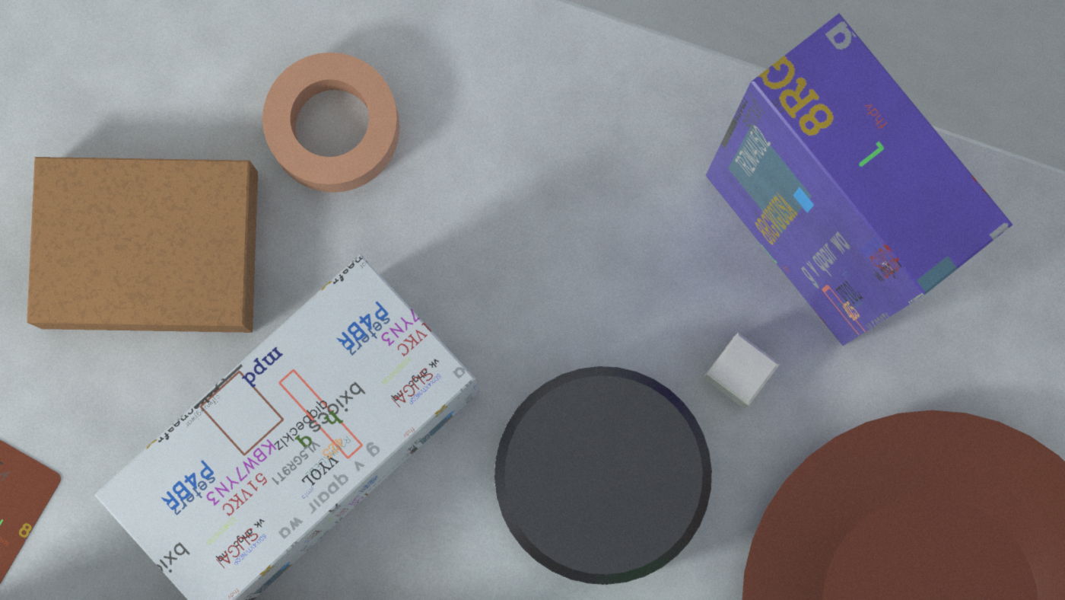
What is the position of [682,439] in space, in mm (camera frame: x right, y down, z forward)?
(58, 54, 779)

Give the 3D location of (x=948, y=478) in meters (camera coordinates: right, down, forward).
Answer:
(0.167, 0.072, 0.804)

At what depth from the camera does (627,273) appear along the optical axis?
2.696ft

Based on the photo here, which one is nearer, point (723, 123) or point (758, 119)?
point (758, 119)

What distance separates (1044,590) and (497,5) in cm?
32.7

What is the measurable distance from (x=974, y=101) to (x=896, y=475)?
2.550ft

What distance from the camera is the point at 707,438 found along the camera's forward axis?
0.814m

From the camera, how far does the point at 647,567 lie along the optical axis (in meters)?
0.774

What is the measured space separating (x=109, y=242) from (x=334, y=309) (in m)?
0.107

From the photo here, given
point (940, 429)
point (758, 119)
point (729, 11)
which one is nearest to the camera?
point (758, 119)

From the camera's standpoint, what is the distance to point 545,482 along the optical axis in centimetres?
77.7

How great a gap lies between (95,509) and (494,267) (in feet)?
0.621

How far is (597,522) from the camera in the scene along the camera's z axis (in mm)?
775

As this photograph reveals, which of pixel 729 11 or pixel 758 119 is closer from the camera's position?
pixel 758 119

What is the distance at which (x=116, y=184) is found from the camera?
31.47 inches

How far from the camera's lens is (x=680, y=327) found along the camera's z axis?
81.9 centimetres

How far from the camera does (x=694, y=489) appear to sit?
77.6 centimetres
